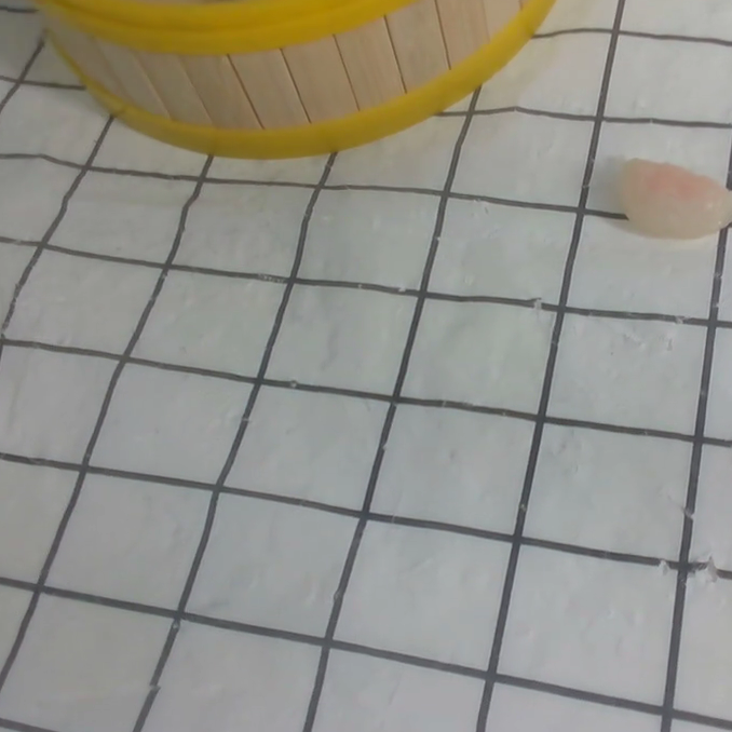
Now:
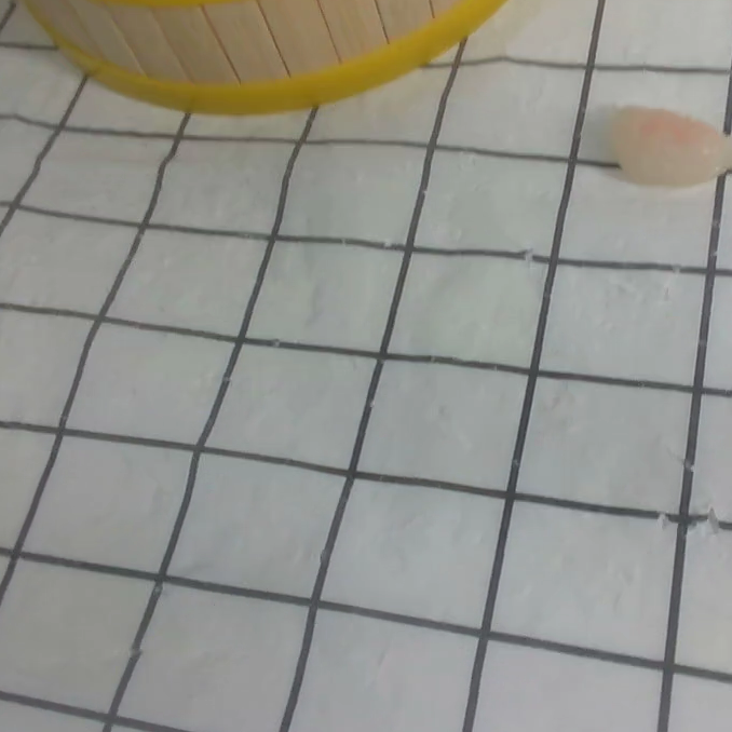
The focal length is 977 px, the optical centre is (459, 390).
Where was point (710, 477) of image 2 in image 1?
[710, 526]
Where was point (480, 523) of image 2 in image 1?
[488, 566]
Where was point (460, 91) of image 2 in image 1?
[473, 139]
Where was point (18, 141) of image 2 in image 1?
[46, 181]
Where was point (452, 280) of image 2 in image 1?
[464, 326]
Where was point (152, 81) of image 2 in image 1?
[175, 126]
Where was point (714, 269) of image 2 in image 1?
[715, 321]
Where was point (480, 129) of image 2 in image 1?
[493, 177]
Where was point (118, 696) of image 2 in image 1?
[136, 731]
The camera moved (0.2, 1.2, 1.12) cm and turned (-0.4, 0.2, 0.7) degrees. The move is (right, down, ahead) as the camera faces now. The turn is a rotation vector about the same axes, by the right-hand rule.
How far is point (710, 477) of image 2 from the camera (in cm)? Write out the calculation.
Same point in image 1: (710, 526)
Lens distortion: small
Corrected for the turn = (710, 526) rotated by (0.4, -0.2, -0.7) degrees = (708, 516)
Disparity in y = 516 - 477 = 39 px
Pixels from centre = 516 - 390 = 126 px
Depth = (focal length · move down - pixels from centre · move ahead) / disparity = (977 · 1.2 - 126 · 1.12) / 39 = (1172.4 - 141.12) / 39 = 1031.28 / 39 = 26.4 cm
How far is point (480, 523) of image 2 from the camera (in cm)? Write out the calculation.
Same point in image 1: (488, 566)
Lens distortion: small
Corrected for the turn = (488, 566) rotated by (0.4, -0.2, -0.7) degrees = (487, 559)
Disparity in y = 559 - 523 = 36 px
Pixels from centre = 559 - 390 = 169 px
Depth = (focal length · move down - pixels from centre · move ahead) / disparity = (977 · 1.2 - 169 · 1.12) / 36 = (1172.4 - 189.28) / 36 = 983.12 / 36 = 27.3 cm
